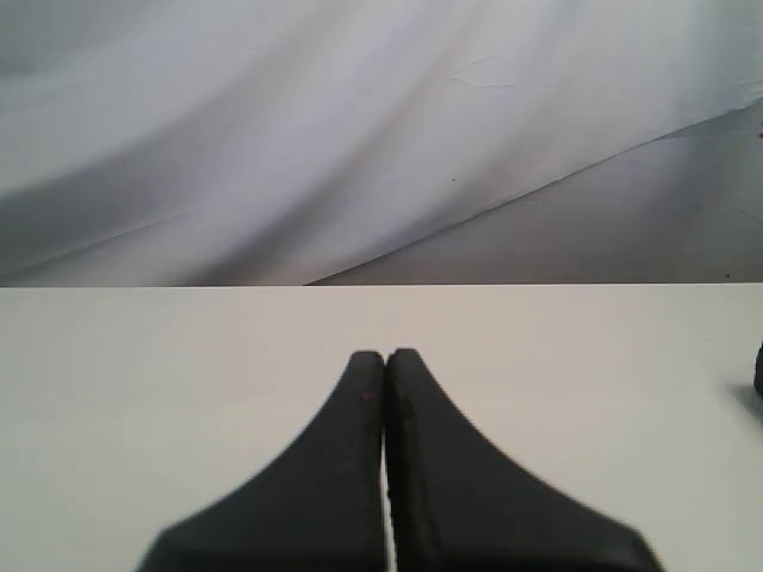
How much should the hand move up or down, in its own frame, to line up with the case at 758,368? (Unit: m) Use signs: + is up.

-0.161

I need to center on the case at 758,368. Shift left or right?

right

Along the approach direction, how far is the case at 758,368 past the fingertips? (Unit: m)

0.288

